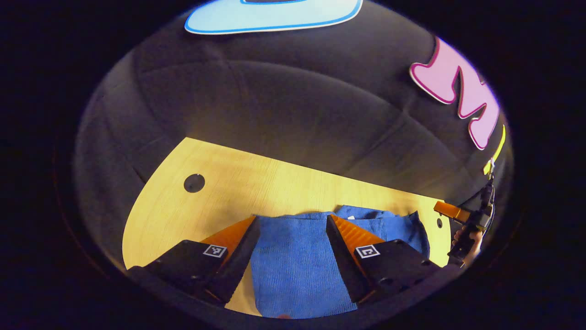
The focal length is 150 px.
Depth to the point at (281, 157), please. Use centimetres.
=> about 38.1 centimetres
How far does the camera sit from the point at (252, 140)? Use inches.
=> about 13.4 inches
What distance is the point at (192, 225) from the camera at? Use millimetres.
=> about 271 millimetres
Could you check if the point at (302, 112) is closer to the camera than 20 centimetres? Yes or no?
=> no
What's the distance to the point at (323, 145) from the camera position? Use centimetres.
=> about 30.3 centimetres
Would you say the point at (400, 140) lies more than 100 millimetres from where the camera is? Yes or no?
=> yes
